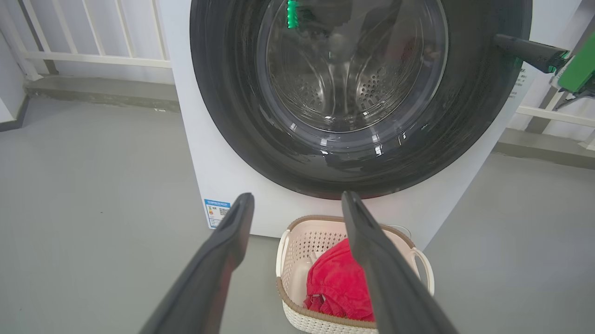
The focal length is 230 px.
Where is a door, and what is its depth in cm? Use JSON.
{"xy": [223, 93], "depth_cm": 39.1}
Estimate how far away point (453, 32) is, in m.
0.32
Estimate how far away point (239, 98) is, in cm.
40.3
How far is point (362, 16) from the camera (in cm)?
35.9
